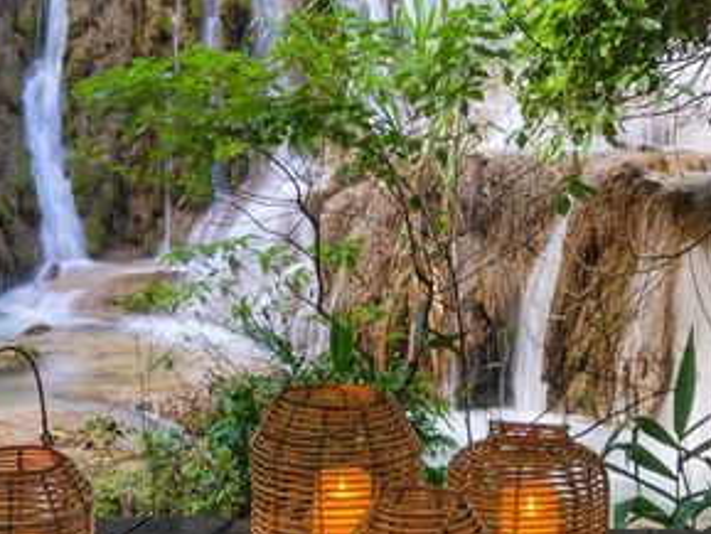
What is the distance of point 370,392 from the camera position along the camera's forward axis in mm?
2073

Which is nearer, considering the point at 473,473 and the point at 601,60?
the point at 473,473

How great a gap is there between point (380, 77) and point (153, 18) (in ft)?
30.2

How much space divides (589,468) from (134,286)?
9885 millimetres

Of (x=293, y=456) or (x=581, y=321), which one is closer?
(x=293, y=456)

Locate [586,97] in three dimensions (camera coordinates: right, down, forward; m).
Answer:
(0.86, -0.64, 4.55)

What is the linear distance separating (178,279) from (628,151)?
4.54 metres

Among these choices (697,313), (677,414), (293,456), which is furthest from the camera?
(697,313)

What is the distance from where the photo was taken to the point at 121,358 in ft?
32.1

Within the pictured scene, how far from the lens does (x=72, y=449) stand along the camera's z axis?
7.17 metres

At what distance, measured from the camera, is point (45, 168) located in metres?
14.0

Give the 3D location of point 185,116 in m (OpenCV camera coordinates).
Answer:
(-0.57, -0.50, 3.98)

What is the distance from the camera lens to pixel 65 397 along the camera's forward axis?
28.3 ft

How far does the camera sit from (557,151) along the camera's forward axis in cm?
497

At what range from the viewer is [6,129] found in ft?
46.2

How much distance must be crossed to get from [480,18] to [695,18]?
83cm

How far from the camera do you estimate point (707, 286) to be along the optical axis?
23.4 ft

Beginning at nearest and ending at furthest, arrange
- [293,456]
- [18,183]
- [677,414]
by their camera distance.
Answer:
[293,456]
[677,414]
[18,183]

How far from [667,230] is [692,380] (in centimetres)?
344

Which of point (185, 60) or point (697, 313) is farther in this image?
point (697, 313)

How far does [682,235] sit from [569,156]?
0.85 meters

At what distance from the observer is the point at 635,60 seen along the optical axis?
14.4ft

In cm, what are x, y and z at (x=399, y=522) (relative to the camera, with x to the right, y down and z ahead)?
(6, 38, 182)
